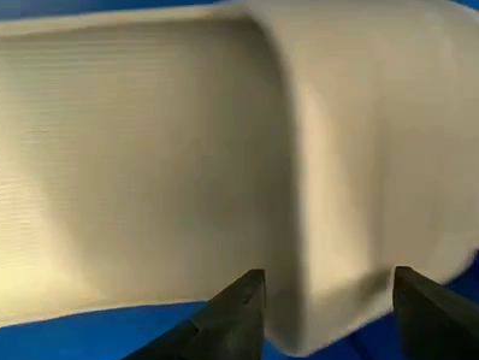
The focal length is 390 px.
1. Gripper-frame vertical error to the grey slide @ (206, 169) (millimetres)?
Up 24 mm
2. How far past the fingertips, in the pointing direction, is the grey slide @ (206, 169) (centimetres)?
About 3.7 cm
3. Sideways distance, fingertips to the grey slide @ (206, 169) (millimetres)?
Left 42 mm
